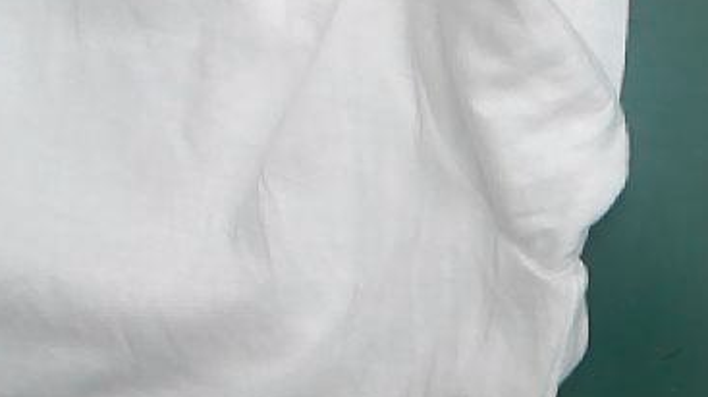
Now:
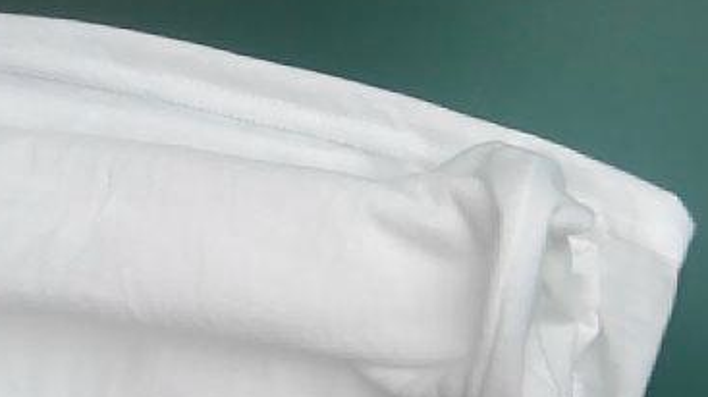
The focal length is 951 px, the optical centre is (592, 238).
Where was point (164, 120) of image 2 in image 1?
out of view
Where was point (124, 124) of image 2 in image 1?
out of view
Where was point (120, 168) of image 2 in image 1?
out of view
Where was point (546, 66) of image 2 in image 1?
out of view
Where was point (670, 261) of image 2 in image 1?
out of view
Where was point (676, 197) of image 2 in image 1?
out of view
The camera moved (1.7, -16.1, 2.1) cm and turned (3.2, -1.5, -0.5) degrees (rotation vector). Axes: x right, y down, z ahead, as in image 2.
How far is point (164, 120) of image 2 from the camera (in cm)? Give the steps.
In image 1: out of view, so can't triangulate
Depth by eye ≈ 27.9 cm
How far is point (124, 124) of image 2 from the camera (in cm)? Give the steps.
In image 1: out of view, so can't triangulate
Depth by eye ≈ 27.6 cm
